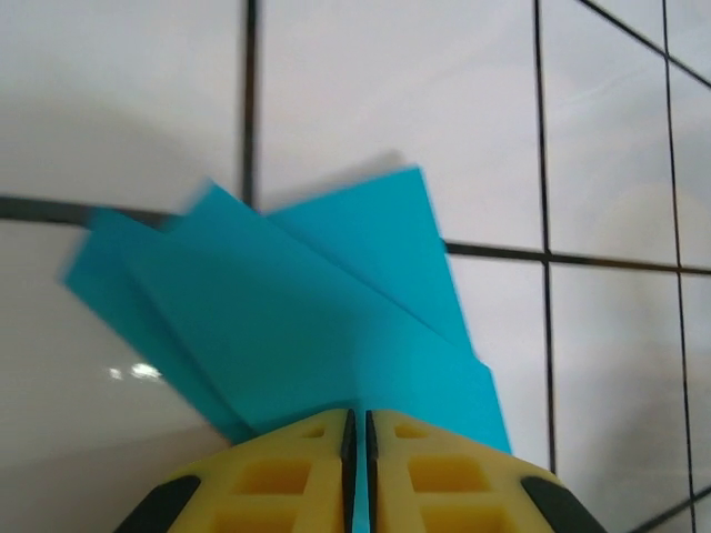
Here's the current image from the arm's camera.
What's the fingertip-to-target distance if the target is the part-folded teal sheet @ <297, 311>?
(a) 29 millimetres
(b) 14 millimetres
a
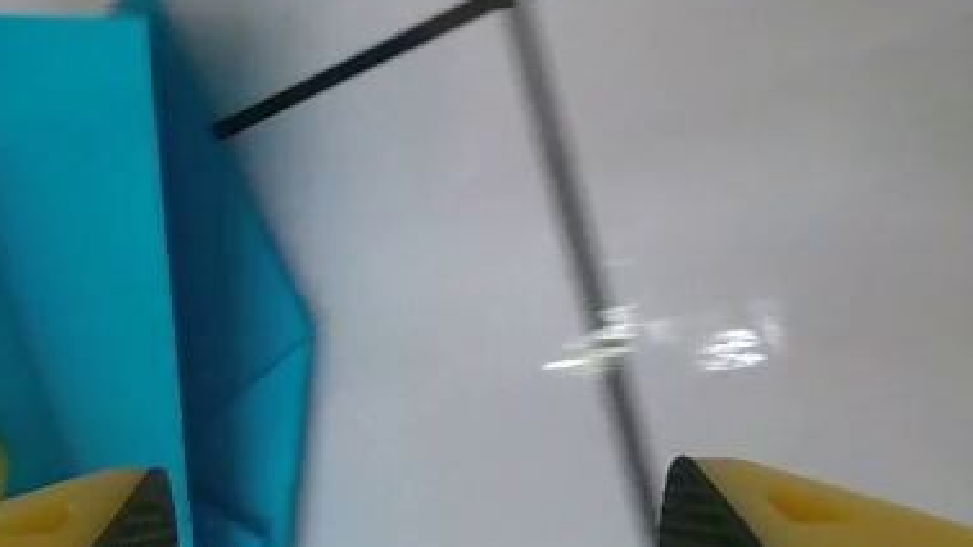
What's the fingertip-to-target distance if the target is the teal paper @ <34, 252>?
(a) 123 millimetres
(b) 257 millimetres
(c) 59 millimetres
a
